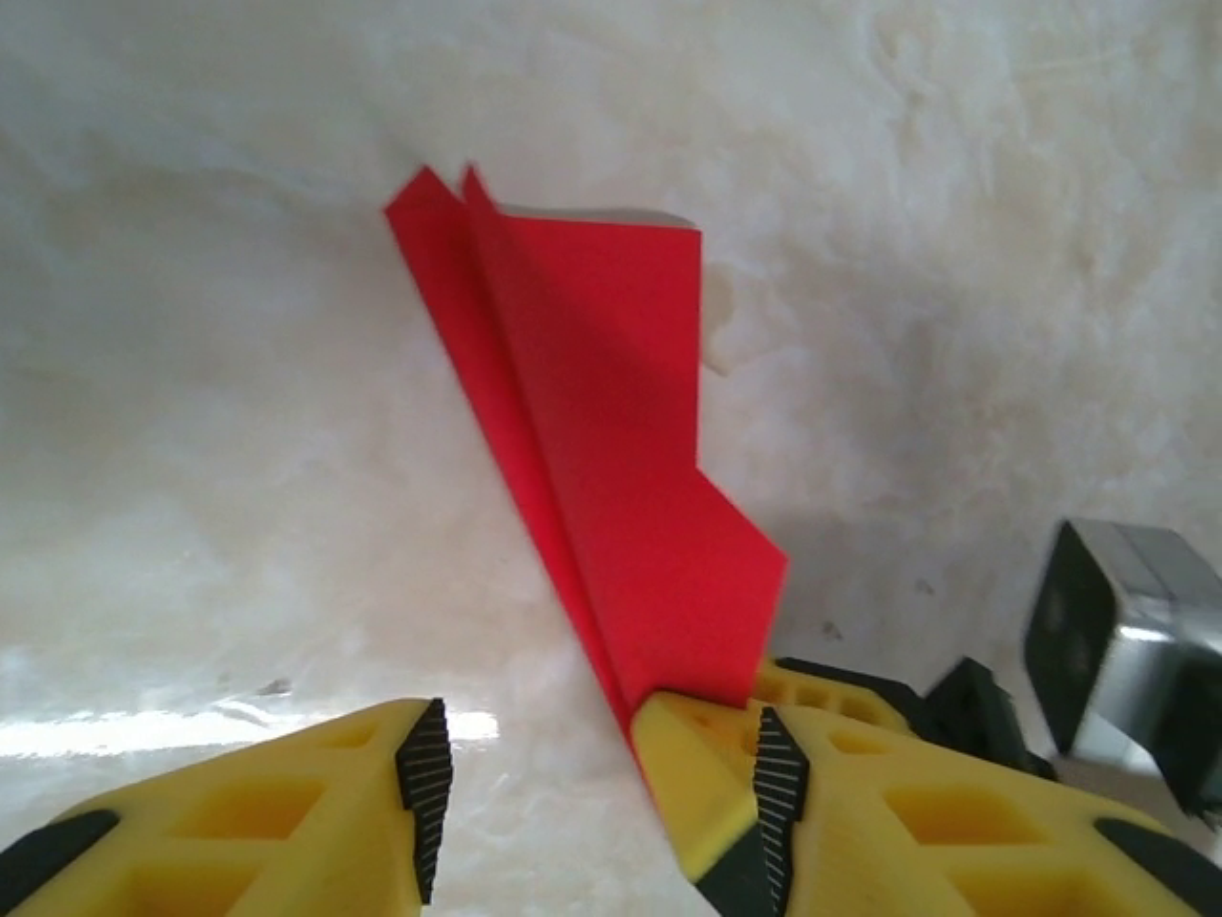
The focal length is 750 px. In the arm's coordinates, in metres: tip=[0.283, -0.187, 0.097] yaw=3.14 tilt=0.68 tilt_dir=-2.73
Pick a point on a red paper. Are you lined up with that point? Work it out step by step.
Red paper: at (566, 319)
Where the gripper would land if lowered vertically: (371, 560)
Gap right in the picture ≈ 0.048 m
Gap up in the picture ≈ 0.050 m
Picture right, in the arm's axes = (cos(yaw), sin(yaw)) = (cos(3.14), sin(3.14)) = (-1.000, 0.002)
Picture up, in the arm's axes = (-sin(yaw), cos(yaw)) = (-0.002, -1.000)
Move = gap right × picture right + gap up × picture up = 0.048 × (-1.000, 0.002) + 0.050 × (-0.002, -1.000) = (-0.048, -0.050) m
New position = tip + move = (0.283, -0.187) + (-0.048, -0.050) = (0.235, -0.237) m
Length of the move = √((-0.048)² + (-0.050)²) = 0.069 m
Lined up (within 0.02 m)? 0.069 ≥ 0.02, so no
